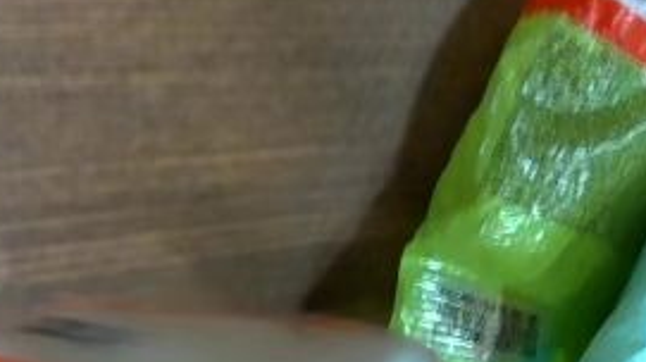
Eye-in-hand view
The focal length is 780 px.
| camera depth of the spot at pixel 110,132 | 0.141 metres. |
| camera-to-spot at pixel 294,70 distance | 0.149 metres. |
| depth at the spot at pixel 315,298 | 0.160 metres. |
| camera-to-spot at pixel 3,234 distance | 0.139 metres. |
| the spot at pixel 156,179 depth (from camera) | 0.145 metres. |
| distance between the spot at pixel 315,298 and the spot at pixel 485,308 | 0.036 metres. |
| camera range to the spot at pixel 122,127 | 0.142 metres. |
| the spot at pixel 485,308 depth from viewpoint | 0.160 metres. |
